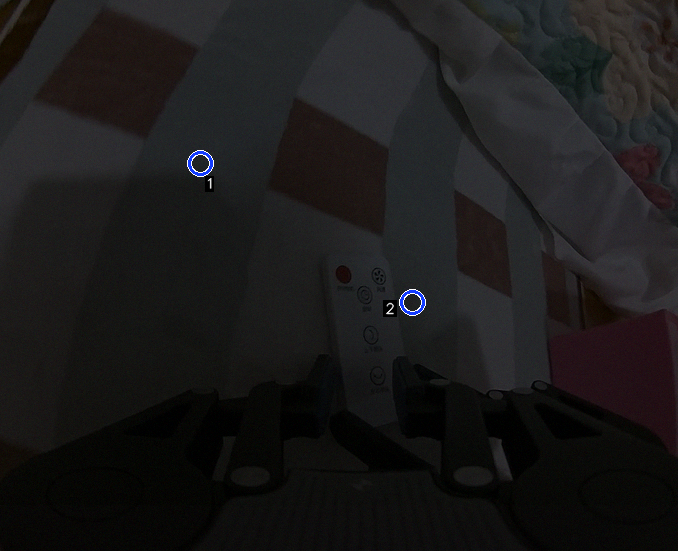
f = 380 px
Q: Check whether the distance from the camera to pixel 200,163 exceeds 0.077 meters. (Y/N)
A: Y
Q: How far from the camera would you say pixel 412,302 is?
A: 0.210 meters
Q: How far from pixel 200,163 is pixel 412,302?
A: 0.132 meters
